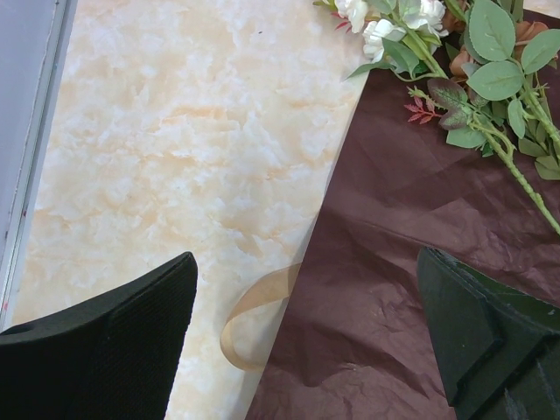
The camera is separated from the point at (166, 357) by 119 mm.
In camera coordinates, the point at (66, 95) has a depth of 394 mm.
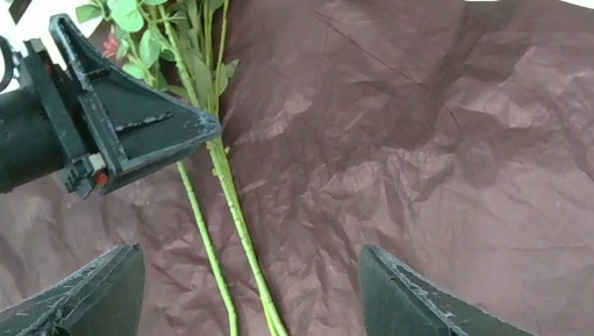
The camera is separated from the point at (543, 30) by 321 mm.
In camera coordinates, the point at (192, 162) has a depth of 421 mm.
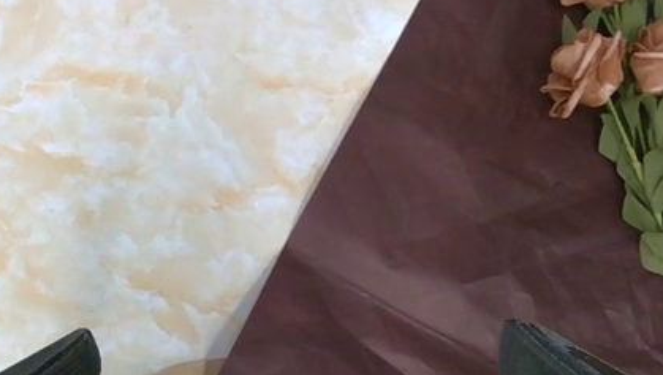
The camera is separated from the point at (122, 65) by 382 mm.
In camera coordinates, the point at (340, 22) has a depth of 415 mm.
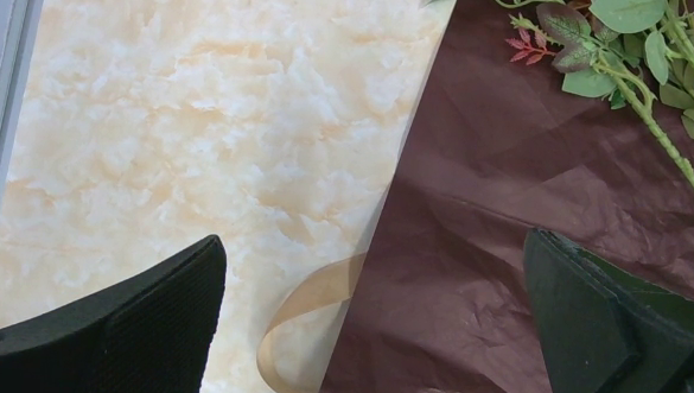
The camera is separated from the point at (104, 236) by 365 mm.
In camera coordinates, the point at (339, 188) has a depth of 356 mm.
